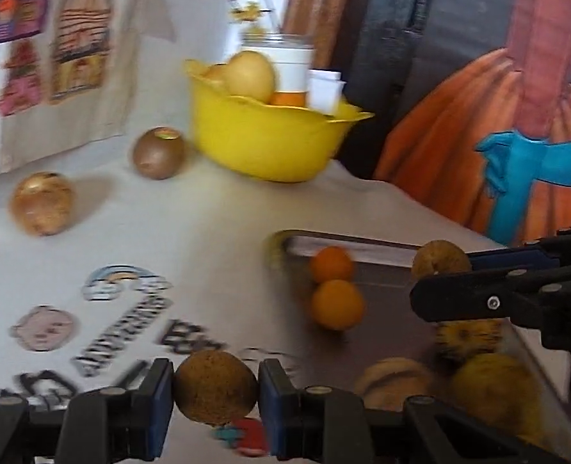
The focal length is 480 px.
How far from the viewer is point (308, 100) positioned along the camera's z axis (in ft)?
1.803

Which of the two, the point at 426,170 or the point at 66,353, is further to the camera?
the point at 426,170

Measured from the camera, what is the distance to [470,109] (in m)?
0.791

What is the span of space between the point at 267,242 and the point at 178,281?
9.4cm

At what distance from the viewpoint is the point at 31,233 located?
30.3cm

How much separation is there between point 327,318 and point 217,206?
0.181 m

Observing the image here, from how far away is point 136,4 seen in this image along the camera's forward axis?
0.400 meters

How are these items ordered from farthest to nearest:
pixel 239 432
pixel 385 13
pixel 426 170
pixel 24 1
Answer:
pixel 426 170, pixel 385 13, pixel 24 1, pixel 239 432

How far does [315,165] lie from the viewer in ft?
1.732

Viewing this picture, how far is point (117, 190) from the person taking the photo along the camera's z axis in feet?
1.359

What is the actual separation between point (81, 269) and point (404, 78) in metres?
0.680

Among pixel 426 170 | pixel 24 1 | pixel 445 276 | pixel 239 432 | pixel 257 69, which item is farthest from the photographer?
pixel 426 170

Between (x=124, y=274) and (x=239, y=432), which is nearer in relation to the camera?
(x=239, y=432)

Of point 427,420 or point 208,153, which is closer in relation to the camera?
point 427,420

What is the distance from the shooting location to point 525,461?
0.068 metres

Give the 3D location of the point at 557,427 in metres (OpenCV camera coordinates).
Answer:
(0.196, 0.130, 0.273)

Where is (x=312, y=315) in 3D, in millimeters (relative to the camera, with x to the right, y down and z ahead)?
(19, 58, 329)

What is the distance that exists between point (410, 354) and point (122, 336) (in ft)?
0.639

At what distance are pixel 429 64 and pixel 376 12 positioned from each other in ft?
0.423

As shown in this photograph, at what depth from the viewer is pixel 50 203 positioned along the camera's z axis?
0.981ft

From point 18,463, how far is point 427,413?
81 mm

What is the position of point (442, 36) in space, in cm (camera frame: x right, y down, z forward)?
(28.3, -34.0, 75.2)

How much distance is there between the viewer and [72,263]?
29.9 cm
